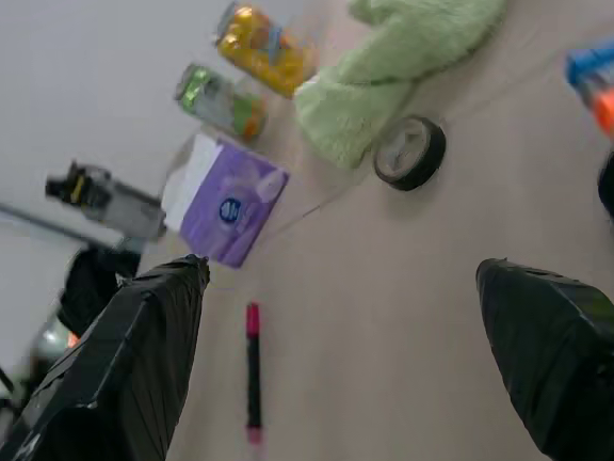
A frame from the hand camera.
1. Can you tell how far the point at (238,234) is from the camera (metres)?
Around 0.409 m.
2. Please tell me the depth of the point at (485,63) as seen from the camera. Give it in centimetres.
Its depth is about 26.6 cm.
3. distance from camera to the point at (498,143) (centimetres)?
Maybe 23.6 cm.
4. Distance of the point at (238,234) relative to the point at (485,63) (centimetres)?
It comes to 25.3 cm.
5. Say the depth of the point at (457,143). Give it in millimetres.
Approximately 262 mm.
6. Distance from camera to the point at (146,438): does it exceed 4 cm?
Yes
